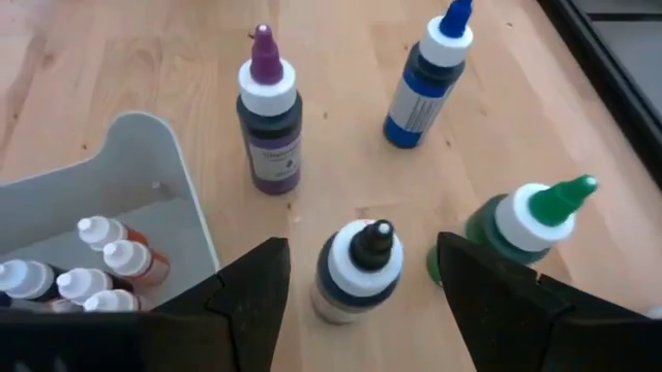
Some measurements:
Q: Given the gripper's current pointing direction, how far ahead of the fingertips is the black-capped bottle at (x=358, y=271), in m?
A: 0.006
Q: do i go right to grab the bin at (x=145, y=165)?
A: no
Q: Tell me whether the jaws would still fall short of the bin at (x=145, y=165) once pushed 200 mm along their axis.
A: no
